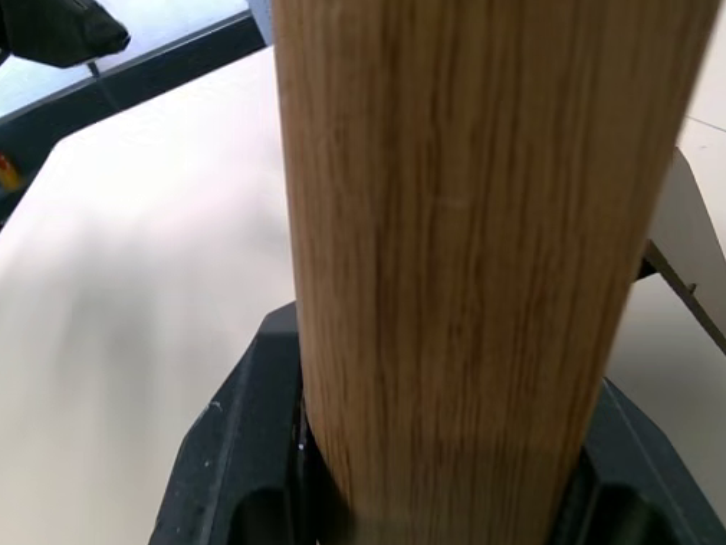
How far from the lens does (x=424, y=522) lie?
0.062 m

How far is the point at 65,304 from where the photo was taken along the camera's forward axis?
1.138 ft

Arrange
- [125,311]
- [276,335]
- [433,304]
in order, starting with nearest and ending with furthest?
[433,304]
[276,335]
[125,311]

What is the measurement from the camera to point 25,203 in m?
0.540

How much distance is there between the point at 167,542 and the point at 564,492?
0.041 meters

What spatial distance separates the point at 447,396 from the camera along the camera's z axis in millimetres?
55

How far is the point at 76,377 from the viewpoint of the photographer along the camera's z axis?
28.4 centimetres

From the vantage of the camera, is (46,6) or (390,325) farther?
(46,6)

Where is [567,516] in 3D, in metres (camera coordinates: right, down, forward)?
(0.022, 0.026, 0.062)

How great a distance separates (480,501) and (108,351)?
0.900 feet

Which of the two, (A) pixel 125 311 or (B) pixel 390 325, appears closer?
(B) pixel 390 325

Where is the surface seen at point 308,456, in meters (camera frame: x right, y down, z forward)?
(-0.006, 0.020, 0.061)

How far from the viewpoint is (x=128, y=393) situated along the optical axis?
0.262 meters

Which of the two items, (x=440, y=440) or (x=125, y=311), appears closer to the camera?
(x=440, y=440)

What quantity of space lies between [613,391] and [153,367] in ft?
0.796

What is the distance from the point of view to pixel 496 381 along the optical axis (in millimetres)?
54

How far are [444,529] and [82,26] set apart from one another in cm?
19.2

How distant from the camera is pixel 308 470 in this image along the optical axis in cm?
6.1

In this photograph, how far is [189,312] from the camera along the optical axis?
0.972ft

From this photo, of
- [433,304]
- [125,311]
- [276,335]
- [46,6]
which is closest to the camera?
[433,304]

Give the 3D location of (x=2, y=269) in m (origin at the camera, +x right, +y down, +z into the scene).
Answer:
(-0.282, -0.002, 0.430)

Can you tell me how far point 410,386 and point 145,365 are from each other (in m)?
0.248
